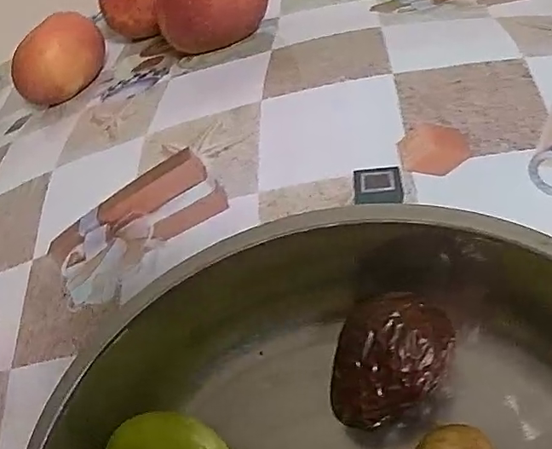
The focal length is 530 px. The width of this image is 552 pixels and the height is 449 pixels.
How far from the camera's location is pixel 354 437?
15.5cm

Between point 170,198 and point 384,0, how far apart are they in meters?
0.202

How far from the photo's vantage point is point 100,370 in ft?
0.559

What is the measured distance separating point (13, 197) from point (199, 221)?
6.11 inches

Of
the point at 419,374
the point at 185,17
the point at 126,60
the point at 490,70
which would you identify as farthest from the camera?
the point at 126,60

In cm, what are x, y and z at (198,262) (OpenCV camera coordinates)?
(-2.7, 1.2, 17.9)

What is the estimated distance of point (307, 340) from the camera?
18.2 centimetres

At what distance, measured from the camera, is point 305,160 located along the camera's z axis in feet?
0.770

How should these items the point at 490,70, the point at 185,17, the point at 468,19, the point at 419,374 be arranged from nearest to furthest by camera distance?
the point at 419,374, the point at 490,70, the point at 468,19, the point at 185,17

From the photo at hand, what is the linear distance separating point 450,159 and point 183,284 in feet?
0.392

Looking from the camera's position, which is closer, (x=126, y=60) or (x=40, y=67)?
(x=40, y=67)

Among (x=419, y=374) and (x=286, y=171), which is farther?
(x=286, y=171)

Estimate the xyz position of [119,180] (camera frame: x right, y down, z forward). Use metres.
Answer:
(-0.083, -0.026, 0.271)

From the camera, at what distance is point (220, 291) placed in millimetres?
180

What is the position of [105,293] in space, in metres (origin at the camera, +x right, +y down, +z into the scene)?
(-0.079, 0.028, 0.231)

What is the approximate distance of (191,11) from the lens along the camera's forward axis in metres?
0.309

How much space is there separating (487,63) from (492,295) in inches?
5.46

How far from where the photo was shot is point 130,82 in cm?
34.8

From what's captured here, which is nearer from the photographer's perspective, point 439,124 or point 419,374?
point 419,374

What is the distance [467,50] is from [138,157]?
0.584 feet

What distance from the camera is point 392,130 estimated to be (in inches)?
9.06

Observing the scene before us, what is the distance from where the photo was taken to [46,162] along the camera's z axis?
1.029ft
